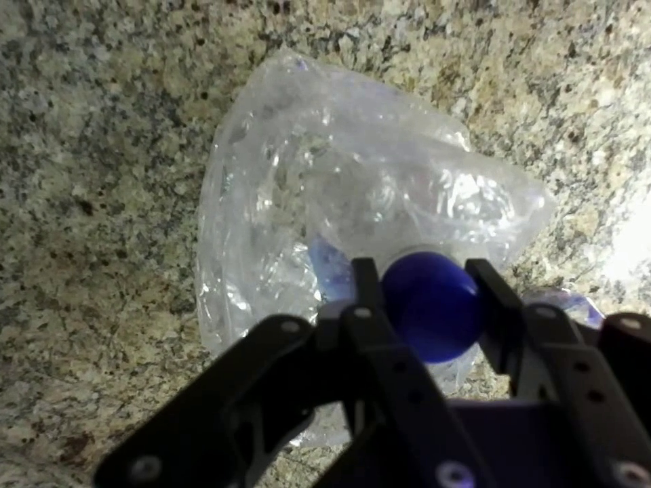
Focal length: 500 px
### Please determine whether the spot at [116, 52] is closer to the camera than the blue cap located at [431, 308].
No.

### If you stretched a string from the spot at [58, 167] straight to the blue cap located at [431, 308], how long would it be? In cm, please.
30.6 centimeters.

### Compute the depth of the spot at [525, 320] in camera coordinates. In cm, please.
12.4 centimeters.

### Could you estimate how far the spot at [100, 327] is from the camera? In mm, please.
402 millimeters.

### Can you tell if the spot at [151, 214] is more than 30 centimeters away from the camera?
Yes.

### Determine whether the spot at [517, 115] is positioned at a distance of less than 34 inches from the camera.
Yes.

